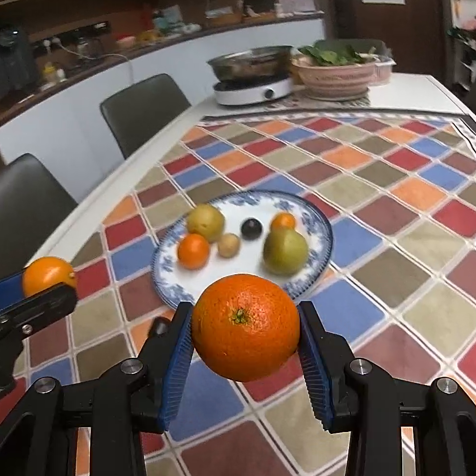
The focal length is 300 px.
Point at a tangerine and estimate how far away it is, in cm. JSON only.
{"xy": [246, 327], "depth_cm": 9.4}
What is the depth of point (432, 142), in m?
0.488
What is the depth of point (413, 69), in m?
1.838
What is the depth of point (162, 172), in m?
0.585
